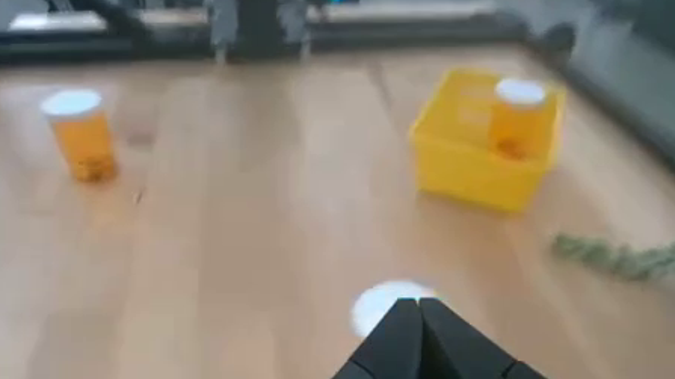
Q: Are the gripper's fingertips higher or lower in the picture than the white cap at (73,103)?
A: lower
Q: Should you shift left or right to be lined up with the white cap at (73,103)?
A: left
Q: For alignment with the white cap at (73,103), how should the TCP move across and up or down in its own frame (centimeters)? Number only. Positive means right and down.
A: [-24.8, -2.6]
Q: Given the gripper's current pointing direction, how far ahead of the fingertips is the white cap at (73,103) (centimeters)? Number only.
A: 30.0
